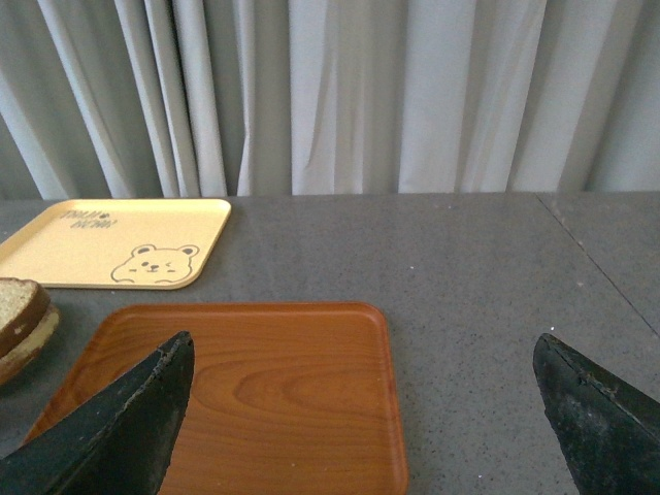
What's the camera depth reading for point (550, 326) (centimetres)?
44.4

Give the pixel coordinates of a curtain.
(339, 92)

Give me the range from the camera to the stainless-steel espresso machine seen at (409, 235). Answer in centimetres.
Can't see any stainless-steel espresso machine.

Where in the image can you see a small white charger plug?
Not in the image.

